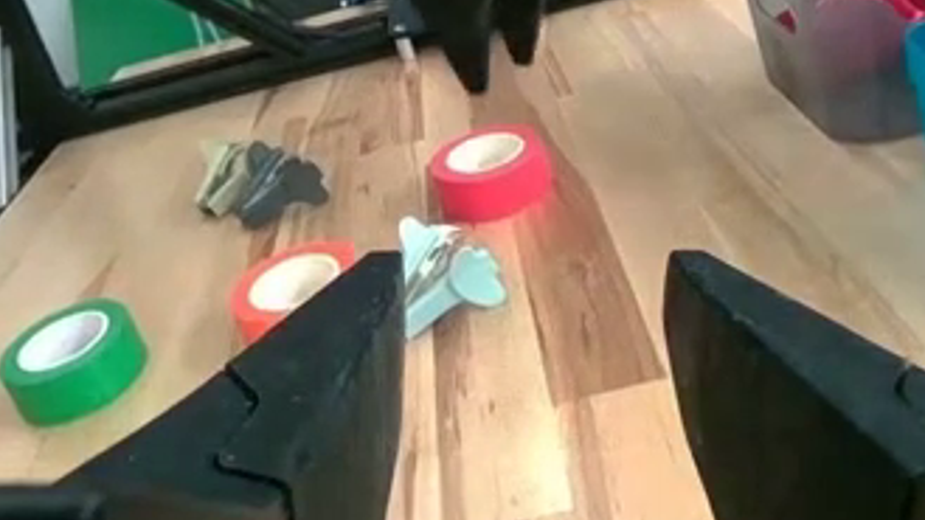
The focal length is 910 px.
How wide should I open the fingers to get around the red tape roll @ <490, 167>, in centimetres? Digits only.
6.3
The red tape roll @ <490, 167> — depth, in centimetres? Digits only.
48.6
